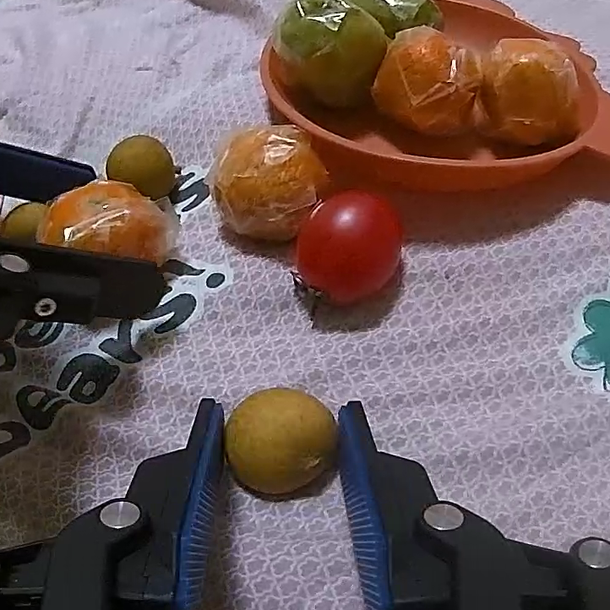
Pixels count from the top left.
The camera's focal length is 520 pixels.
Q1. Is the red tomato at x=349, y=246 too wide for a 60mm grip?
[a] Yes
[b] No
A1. b

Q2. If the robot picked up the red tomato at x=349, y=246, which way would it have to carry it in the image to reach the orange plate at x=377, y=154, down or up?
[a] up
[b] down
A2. a

